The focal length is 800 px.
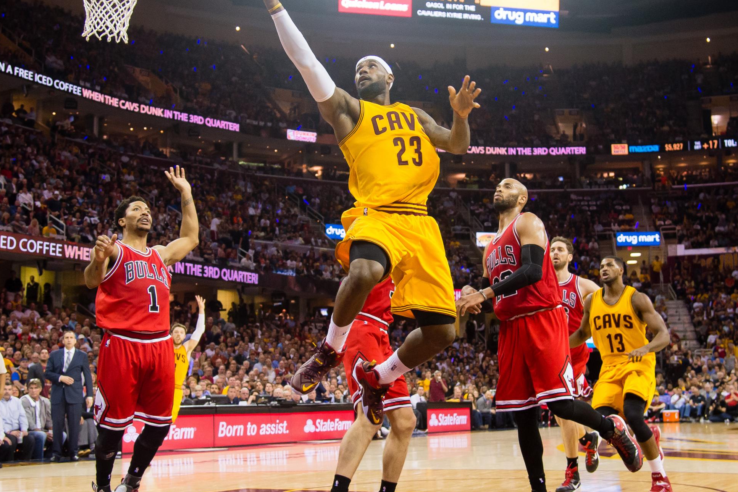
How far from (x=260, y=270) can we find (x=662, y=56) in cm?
2722

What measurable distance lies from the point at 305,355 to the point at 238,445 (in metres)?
10.1

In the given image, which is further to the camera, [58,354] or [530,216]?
[58,354]

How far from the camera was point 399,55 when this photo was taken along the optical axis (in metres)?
43.4

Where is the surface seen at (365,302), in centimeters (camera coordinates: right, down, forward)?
(-3, 39, 548)

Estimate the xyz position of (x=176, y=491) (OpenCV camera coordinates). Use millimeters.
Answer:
(-1926, 2462, 8055)

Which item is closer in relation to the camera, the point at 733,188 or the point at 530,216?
the point at 530,216

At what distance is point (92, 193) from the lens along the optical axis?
26.1 m

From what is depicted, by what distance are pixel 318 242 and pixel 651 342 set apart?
27732 mm

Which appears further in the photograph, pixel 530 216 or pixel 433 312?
pixel 530 216

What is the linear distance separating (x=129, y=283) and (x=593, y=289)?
4.60 meters

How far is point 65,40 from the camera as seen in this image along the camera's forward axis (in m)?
30.3

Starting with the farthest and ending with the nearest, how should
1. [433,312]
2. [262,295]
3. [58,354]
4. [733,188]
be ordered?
1. [733,188]
2. [262,295]
3. [58,354]
4. [433,312]

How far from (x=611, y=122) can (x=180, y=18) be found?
881 inches

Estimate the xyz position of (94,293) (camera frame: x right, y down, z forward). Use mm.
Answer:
(-9504, 1653, 27855)

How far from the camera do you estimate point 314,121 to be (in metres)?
37.7

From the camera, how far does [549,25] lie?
3391 centimetres

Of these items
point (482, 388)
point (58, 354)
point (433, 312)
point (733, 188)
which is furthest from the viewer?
point (733, 188)

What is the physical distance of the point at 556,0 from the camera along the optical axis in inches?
1326

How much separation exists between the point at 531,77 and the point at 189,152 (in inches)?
747

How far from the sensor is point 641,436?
6.59 m

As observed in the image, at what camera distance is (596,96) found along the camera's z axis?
42.8 m

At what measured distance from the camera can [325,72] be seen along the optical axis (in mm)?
4781
